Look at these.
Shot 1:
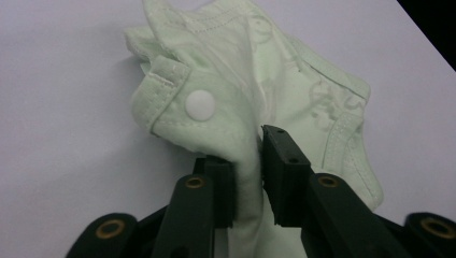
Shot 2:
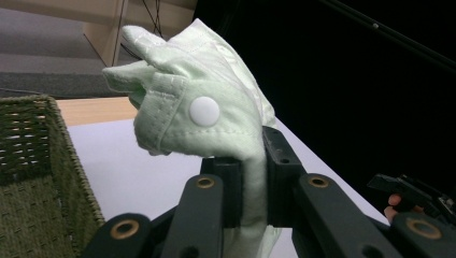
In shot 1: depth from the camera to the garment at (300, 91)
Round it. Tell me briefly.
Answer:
Somewhere near 13 centimetres.
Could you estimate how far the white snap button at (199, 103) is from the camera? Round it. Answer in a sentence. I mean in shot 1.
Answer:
The depth is 7 centimetres.
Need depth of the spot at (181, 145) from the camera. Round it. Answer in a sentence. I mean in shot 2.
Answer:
I'd say 8 centimetres.
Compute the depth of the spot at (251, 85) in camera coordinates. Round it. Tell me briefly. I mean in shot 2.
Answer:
Around 11 centimetres.
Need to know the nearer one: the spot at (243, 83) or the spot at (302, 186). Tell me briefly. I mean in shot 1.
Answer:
Should be the spot at (302, 186).
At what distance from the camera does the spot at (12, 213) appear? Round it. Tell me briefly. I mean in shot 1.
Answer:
About 8 centimetres from the camera.
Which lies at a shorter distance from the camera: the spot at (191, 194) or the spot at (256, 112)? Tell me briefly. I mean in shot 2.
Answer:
The spot at (191, 194).
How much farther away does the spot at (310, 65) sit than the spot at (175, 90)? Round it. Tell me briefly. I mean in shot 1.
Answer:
Around 9 centimetres, I think.
